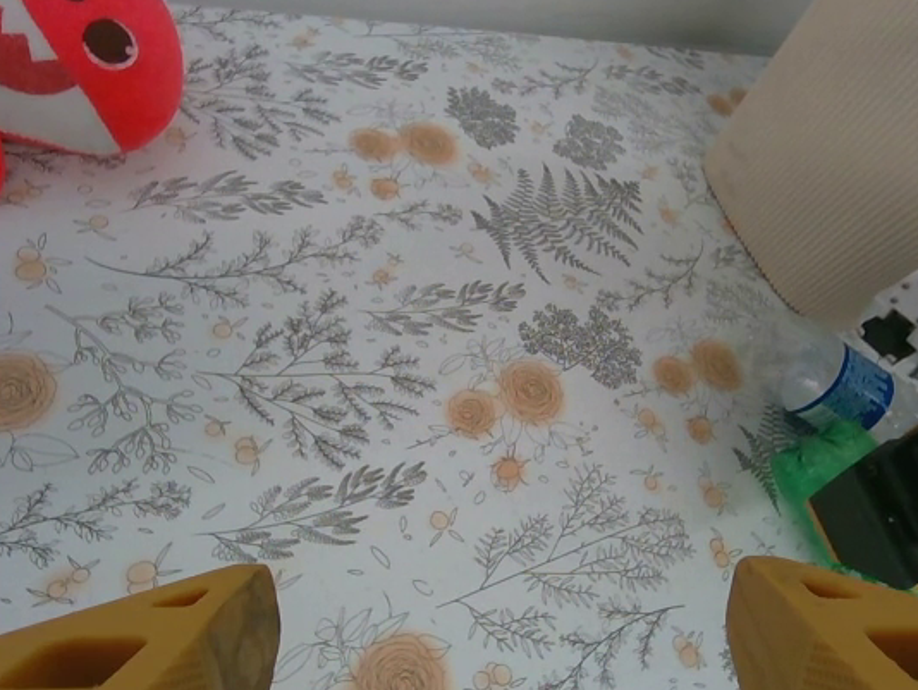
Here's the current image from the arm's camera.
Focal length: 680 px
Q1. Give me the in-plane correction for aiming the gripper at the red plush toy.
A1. Shift it 20.2 centimeters to the left and 6.5 centimeters up.

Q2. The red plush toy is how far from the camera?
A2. Estimated at 30.9 centimeters.

